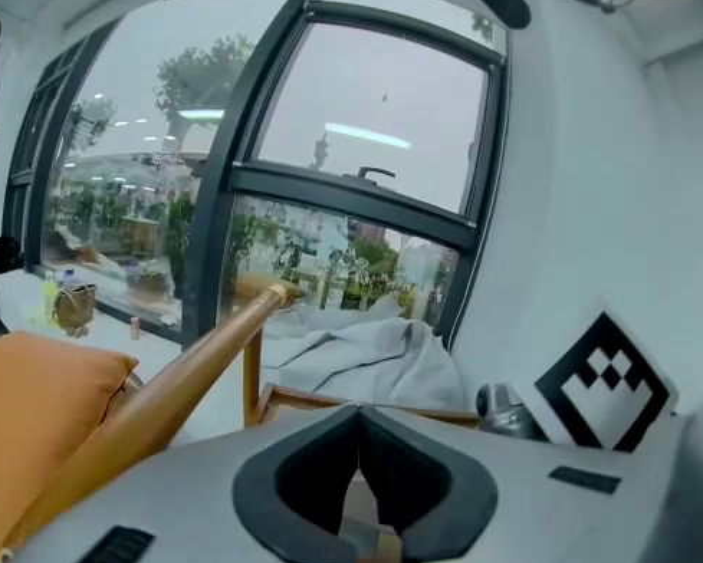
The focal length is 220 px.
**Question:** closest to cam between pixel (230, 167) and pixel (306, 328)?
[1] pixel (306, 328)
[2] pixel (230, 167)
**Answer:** [2]

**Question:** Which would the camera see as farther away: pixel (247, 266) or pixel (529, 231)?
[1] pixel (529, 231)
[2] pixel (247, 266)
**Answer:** [2]

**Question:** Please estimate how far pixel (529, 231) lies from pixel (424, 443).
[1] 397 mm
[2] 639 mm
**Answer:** [2]

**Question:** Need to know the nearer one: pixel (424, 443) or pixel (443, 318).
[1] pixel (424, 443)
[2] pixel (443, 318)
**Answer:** [1]

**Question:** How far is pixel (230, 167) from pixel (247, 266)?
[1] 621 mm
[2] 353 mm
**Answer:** [2]

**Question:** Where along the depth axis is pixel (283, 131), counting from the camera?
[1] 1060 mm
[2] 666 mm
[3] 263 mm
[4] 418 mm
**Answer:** [2]

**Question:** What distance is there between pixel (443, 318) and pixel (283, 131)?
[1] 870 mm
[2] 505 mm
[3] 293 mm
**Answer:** [1]

